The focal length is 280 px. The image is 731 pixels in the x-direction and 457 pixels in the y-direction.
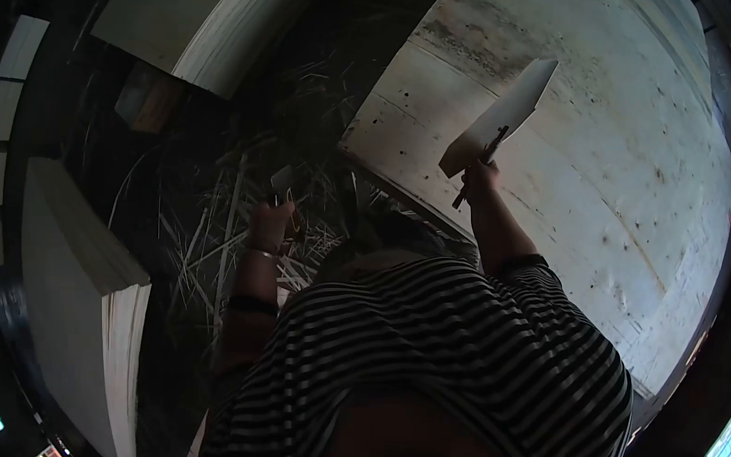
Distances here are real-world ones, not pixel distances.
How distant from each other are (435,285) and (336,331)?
9.7cm

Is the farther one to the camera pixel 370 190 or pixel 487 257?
pixel 370 190

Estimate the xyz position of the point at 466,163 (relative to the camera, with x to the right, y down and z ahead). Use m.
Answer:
(0.205, -0.132, 0.539)

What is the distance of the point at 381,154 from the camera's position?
25.73 inches

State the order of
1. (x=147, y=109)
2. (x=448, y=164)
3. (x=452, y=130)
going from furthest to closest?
(x=147, y=109) → (x=452, y=130) → (x=448, y=164)

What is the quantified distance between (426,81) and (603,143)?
1.697 feet

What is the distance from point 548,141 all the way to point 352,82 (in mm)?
942

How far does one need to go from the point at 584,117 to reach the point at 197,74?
128.3 cm

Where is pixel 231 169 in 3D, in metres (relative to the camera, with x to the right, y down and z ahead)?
(-0.674, -0.302, 1.305)

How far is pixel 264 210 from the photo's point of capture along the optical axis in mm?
478

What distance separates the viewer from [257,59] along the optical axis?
1104 millimetres

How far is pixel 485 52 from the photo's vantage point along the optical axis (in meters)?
0.557

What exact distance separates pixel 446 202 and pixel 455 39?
41.5 cm

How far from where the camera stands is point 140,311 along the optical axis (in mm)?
884

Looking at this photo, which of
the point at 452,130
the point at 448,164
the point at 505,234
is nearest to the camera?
the point at 505,234

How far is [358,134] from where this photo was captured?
0.648 meters

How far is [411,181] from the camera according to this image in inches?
25.77

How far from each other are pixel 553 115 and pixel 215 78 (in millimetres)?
1204

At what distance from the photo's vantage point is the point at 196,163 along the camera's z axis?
4.344 ft

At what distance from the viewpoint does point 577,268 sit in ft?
2.071

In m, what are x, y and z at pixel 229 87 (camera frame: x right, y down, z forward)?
(-0.622, -0.660, 1.092)

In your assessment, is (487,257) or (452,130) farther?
(452,130)

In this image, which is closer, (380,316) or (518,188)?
(380,316)
